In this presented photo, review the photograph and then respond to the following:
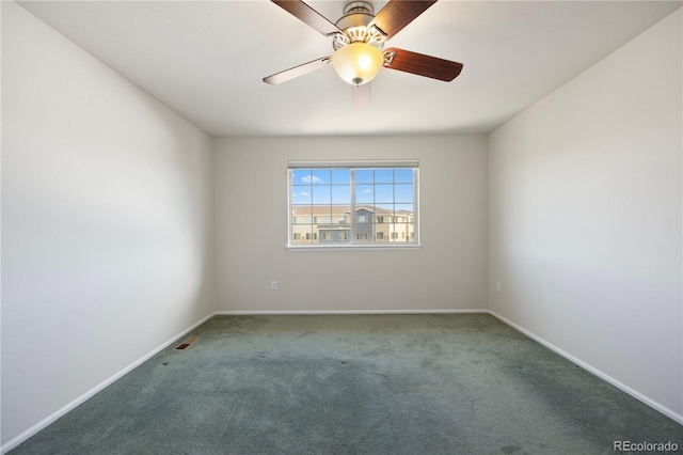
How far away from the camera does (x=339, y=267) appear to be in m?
3.93

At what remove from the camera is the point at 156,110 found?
2775mm

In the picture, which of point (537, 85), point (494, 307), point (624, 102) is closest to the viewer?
point (624, 102)

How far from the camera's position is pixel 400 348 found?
2781 mm

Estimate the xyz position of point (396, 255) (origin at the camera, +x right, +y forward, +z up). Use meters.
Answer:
(0.73, 3.92, -0.38)

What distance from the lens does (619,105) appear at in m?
2.05

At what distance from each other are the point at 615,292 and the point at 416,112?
2254 mm

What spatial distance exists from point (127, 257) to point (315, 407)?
1868mm

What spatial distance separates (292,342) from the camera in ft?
9.73

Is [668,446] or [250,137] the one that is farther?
[250,137]

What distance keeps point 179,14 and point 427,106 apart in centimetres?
217

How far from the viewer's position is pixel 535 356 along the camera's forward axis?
258 centimetres

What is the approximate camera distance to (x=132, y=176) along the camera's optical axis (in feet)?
8.03

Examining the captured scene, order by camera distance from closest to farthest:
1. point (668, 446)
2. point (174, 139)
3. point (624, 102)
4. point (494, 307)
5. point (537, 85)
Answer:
point (668, 446), point (624, 102), point (537, 85), point (174, 139), point (494, 307)

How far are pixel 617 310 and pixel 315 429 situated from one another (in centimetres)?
220

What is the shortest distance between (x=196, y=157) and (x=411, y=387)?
330 centimetres

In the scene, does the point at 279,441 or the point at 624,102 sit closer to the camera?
the point at 279,441

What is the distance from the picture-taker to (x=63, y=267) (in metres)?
1.84

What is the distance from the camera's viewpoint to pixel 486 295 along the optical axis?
392cm

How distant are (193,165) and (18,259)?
2.06 m

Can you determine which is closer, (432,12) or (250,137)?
(432,12)

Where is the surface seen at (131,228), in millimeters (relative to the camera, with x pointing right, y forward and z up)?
(-1728, 2434, -4)

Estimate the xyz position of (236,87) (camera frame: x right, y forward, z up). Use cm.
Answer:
(-89, 251, 119)
